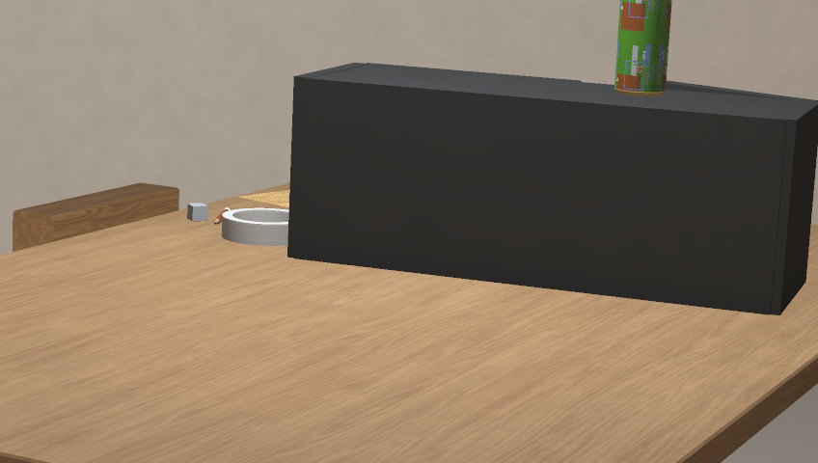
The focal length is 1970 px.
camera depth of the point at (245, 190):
5.12 m.
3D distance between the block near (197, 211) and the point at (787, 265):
0.70 m.
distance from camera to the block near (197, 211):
2.27 m.
